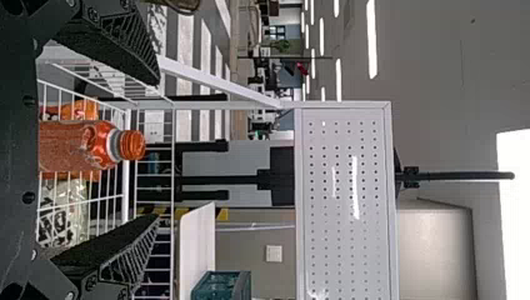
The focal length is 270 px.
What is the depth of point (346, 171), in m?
0.530
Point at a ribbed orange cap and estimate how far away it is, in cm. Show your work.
Location: (133, 140)
Edge pixels: (133, 130), (133, 159)
Size in pixels = 159 - 130 = 29 px
Real size ≈ 3.6 cm
Depth = focal length · real size / size in pixels = 270 · 3.6 / 29 = 33.5 cm
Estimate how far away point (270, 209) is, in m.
2.159
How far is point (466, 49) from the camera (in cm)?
212.6
